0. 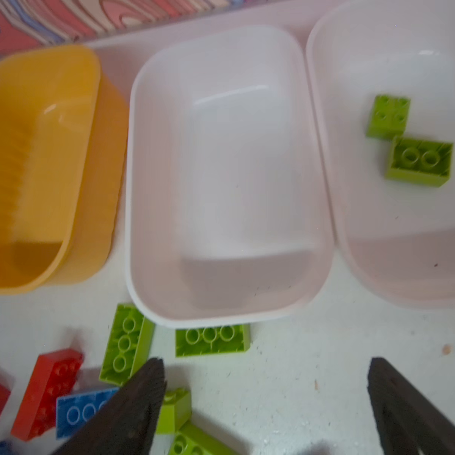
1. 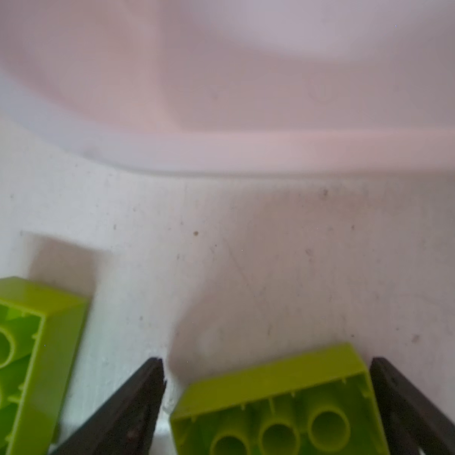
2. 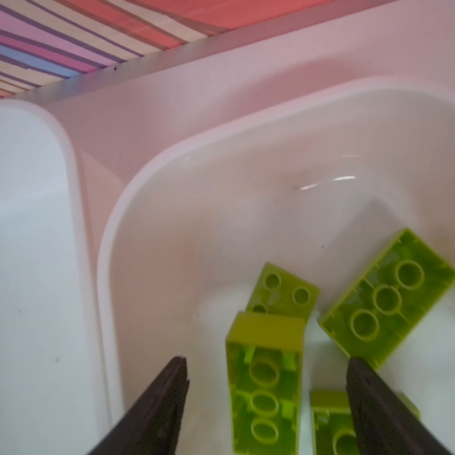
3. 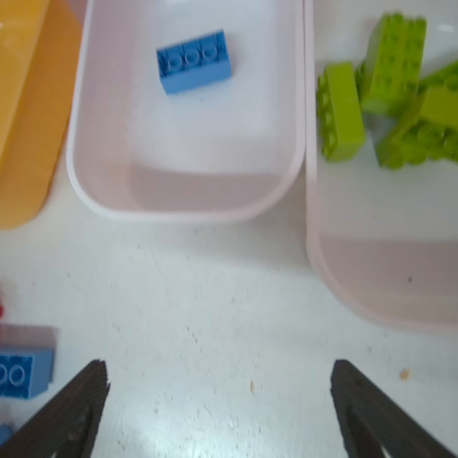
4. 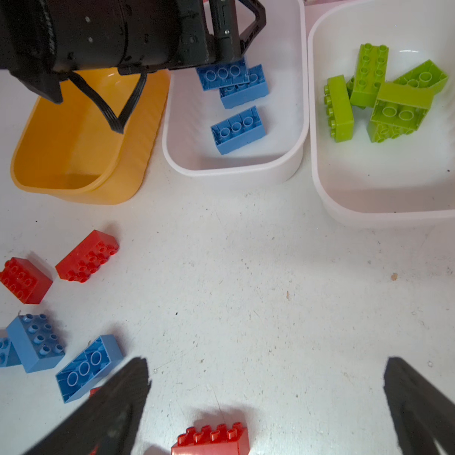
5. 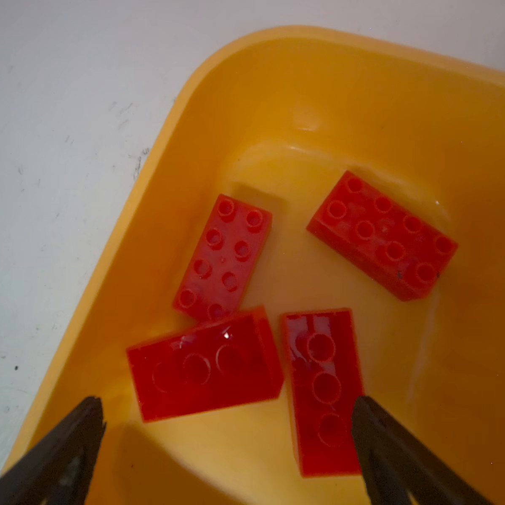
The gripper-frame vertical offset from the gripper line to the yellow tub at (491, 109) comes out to 0.084 m up.
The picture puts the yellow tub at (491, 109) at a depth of 0.112 m.
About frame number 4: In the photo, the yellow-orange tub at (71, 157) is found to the left of the gripper.
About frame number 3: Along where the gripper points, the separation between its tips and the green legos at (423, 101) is 0.103 m.
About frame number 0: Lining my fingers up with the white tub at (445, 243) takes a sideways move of 0.162 m right.
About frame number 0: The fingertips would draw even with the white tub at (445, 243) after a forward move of 0.129 m.
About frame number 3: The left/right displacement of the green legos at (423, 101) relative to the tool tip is 0.125 m right.
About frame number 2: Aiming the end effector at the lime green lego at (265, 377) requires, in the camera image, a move down.
